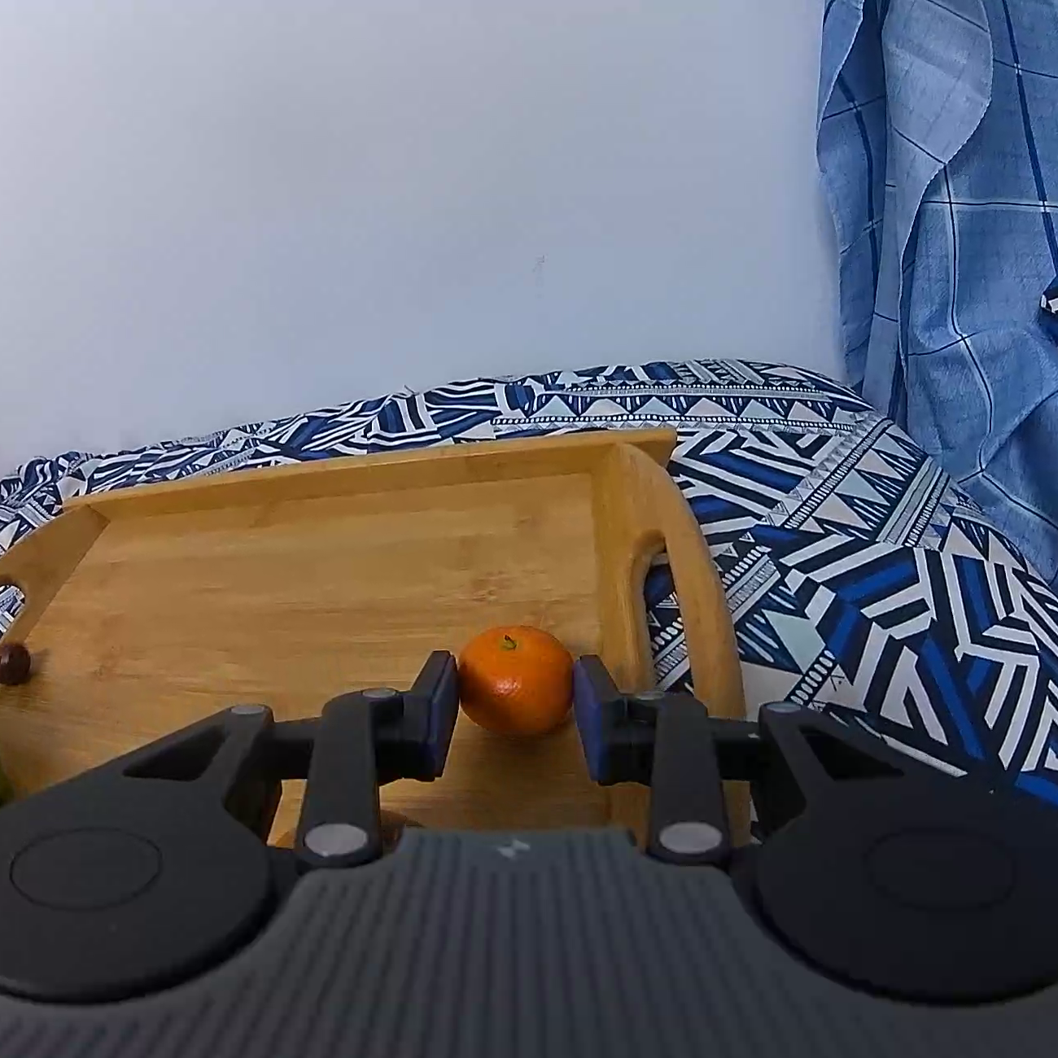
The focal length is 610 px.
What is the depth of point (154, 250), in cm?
40.1
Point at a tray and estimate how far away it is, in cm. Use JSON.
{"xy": [296, 587], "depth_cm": 24.9}
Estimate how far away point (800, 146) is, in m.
0.376
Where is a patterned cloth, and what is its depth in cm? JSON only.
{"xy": [889, 587], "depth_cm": 22.2}
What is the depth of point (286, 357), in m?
0.468
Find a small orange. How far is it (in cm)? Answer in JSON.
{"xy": [514, 679], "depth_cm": 14.5}
